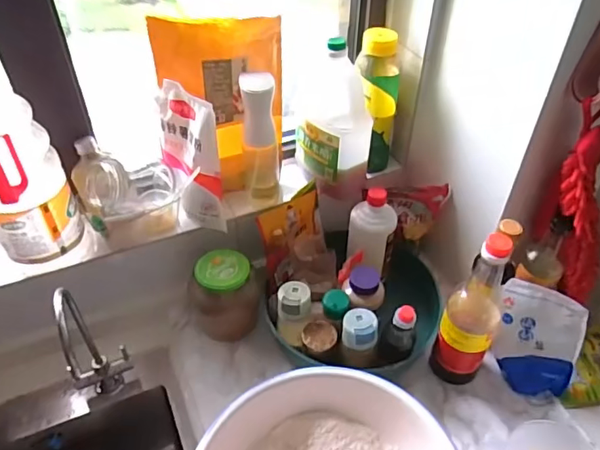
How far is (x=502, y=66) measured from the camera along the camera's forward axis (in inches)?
29.21

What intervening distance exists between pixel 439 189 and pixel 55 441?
28.13 inches

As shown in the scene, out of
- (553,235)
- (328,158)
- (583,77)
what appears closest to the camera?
(583,77)

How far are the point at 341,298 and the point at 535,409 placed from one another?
33.7 centimetres

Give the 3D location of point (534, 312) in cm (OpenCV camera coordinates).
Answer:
(34.3, 12.8, 74.2)

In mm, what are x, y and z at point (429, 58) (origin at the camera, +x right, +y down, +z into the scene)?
(202, -261, 796)

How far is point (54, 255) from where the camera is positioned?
727 mm

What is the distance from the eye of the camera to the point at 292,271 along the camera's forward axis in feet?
2.826

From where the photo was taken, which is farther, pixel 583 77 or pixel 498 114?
pixel 498 114

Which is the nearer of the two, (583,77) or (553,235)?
(583,77)

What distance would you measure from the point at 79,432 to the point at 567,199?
79.9cm

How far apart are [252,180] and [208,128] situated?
160mm

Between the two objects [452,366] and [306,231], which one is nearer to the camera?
[452,366]

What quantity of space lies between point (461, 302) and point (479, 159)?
25.6 centimetres

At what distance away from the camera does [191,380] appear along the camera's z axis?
2.627ft

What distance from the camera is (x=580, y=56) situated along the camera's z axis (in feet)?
1.979

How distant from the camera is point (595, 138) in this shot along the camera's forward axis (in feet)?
2.055

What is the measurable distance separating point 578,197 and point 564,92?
0.141 m

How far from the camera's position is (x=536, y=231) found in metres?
0.757

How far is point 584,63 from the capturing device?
0.616 m

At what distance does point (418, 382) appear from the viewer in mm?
810

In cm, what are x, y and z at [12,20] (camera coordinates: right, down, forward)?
(-35.0, -25.0, 63.1)

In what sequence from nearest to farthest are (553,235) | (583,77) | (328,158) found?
(583,77)
(553,235)
(328,158)
